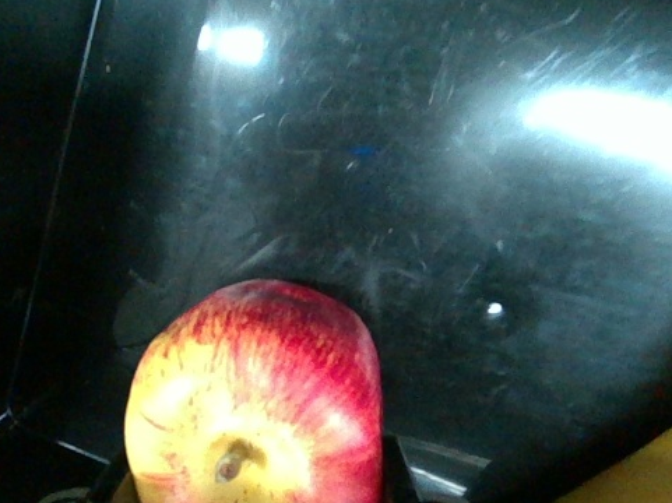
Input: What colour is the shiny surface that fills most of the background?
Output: The shiny surface is black.
Input: How far into the scene is the glossy box floor at (x=475, y=213), counting from the camera? Tell me briefly.
Output: Roughly 16.6 centimetres from the viewpoint.
Input: camera to pixel (x=433, y=485) distance pls
Tell me briefly.
Output: 18.6 centimetres or so.
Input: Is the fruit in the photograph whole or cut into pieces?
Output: Apparently whole
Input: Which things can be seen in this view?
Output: An apple, a glossy scuffed surface with light reflections, and a partly visible yellowish object in a corner
